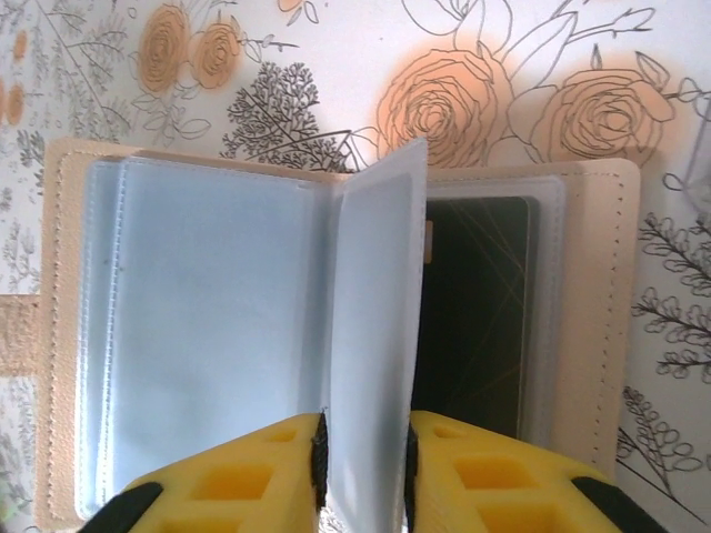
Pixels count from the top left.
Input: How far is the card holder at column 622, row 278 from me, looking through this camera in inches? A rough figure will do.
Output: ~4 inches
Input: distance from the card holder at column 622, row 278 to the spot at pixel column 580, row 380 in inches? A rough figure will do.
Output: ~1 inch
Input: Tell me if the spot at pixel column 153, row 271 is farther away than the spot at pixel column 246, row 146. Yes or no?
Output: No
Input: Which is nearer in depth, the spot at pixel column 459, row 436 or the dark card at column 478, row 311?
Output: The spot at pixel column 459, row 436
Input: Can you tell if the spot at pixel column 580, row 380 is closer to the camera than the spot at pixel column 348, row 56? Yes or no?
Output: Yes
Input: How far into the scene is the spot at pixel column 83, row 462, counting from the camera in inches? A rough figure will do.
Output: ~5 inches
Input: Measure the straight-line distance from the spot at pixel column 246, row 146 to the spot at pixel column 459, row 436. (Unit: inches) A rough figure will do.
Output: ~5 inches
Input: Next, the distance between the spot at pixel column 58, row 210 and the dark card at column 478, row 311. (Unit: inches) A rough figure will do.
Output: ~4 inches
